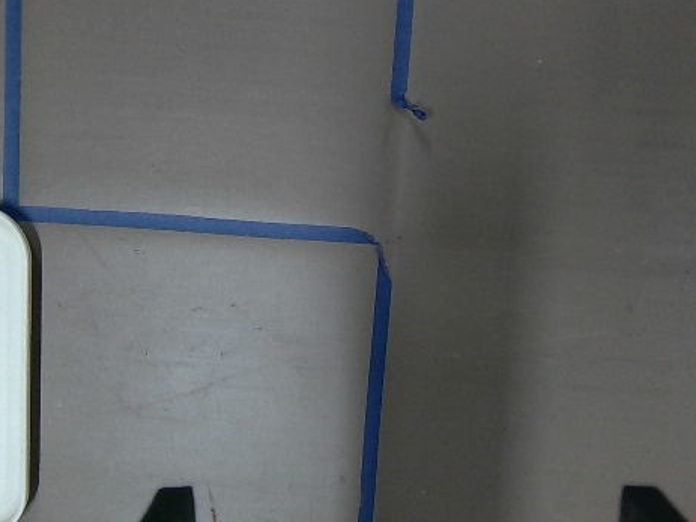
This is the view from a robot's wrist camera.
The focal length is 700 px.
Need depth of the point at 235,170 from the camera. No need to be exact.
The camera's distance to the point at 235,170 comes out to 44 cm.
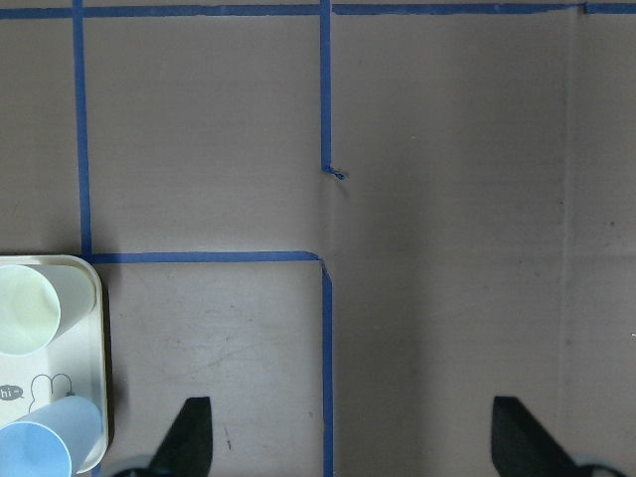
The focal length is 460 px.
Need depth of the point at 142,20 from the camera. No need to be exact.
The camera's distance to the point at 142,20 comes out to 45 cm.
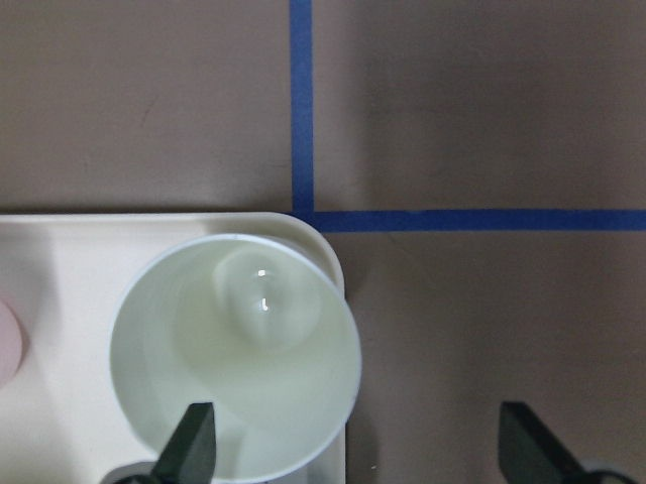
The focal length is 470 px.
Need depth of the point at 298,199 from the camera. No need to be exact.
The camera's distance to the point at 298,199 comes out to 21 cm.
